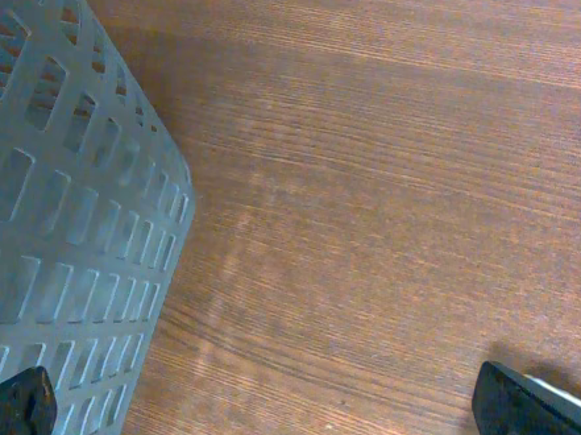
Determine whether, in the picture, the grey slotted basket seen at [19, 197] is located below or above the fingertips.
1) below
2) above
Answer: 2
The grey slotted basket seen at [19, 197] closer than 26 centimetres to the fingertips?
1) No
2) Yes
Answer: 2
